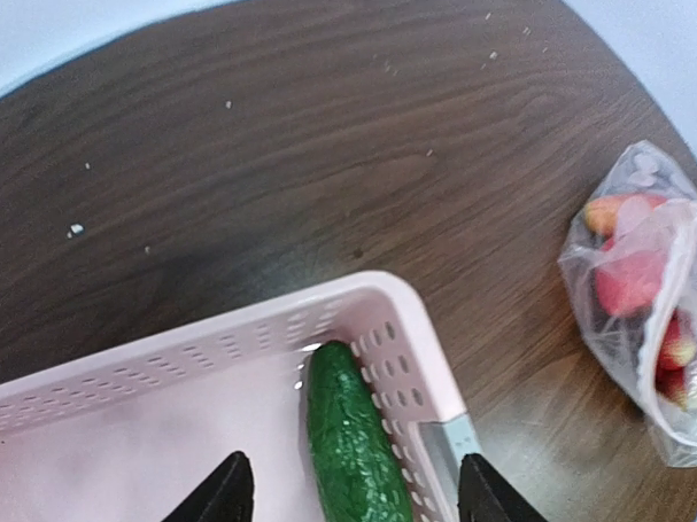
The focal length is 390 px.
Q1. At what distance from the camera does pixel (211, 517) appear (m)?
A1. 0.062 metres

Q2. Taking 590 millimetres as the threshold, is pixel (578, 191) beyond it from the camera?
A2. nope

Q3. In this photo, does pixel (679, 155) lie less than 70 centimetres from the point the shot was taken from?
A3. yep

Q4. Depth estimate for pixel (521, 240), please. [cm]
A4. 27.5 centimetres

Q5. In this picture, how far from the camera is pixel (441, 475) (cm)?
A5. 14.2 centimetres

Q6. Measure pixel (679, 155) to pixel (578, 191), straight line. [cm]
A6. 30.3 centimetres

